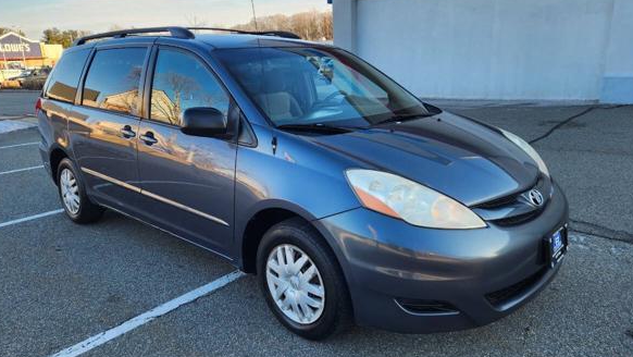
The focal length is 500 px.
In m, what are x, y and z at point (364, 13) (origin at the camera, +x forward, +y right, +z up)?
(14.44, 1.39, 4.73)

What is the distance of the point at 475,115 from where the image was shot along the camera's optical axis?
33.3 feet

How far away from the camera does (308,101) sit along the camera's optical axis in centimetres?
332

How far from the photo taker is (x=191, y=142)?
3.25 meters

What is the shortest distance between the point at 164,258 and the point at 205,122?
1.57 meters

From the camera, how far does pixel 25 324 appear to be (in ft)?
10.3

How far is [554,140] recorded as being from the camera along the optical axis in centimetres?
742

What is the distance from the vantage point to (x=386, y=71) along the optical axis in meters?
14.3

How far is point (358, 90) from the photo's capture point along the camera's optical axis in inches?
145

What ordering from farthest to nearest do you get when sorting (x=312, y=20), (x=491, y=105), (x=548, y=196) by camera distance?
(x=312, y=20)
(x=491, y=105)
(x=548, y=196)

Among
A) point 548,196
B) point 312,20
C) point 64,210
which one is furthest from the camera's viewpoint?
point 312,20

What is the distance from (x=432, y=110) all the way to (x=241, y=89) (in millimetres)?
1517

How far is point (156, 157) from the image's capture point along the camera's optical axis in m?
3.53

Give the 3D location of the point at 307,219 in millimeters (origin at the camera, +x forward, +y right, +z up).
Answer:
(2583, -48, -210)

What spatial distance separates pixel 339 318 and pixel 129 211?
2201 mm

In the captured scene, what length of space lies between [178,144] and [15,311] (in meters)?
1.54

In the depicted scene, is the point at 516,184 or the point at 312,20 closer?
the point at 516,184

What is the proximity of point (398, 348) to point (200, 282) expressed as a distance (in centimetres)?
157

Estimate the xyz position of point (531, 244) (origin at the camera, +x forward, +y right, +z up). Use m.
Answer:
(2.48, 1.06, -0.32)

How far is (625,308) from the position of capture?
2993 millimetres

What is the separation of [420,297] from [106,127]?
2913mm

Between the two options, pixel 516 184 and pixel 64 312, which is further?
pixel 64 312

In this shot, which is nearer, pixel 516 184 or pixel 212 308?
pixel 516 184
